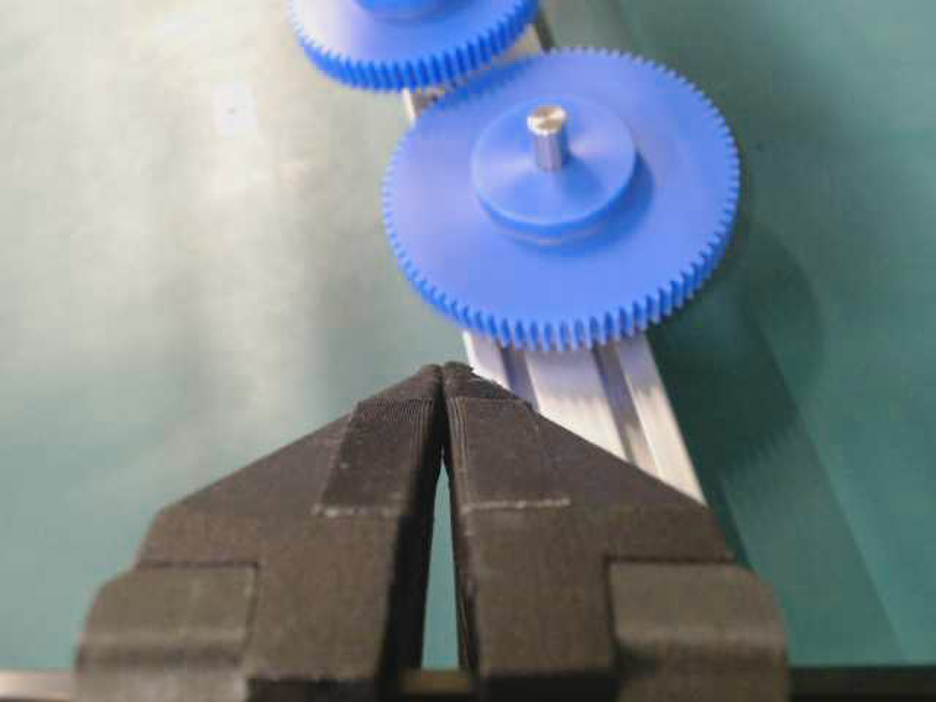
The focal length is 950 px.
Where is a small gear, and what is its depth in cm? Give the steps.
Position in the image: (375, 44)
Edges: (300, 45), (512, 45)
Size in the image = 512 - 300 = 212 px
Physical size: about 8.0 cm
Distance from the camera = focal length * physical size / size in the image = 950 * 8.0 / 212 = 35.8 cm
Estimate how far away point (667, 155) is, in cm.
31.4
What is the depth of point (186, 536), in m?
0.086
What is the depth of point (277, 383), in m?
0.361
